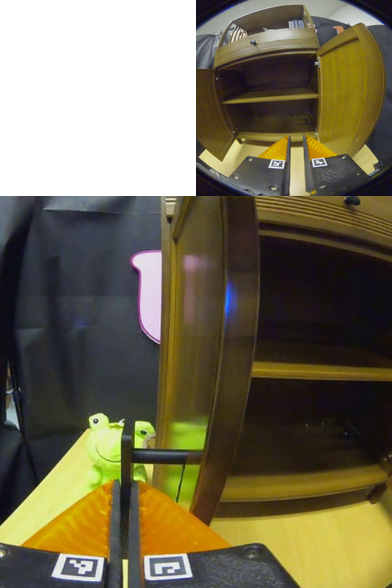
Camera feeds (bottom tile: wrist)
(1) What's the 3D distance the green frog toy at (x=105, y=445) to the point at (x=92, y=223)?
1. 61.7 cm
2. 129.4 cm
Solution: 1
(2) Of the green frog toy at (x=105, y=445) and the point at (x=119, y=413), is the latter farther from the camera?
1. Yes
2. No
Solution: 1
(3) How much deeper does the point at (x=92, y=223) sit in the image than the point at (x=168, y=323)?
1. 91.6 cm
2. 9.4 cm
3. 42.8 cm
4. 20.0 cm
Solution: 4
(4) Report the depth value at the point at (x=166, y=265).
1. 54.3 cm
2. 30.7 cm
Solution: 2
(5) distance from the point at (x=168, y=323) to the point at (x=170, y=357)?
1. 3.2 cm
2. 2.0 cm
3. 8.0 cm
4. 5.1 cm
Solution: 4
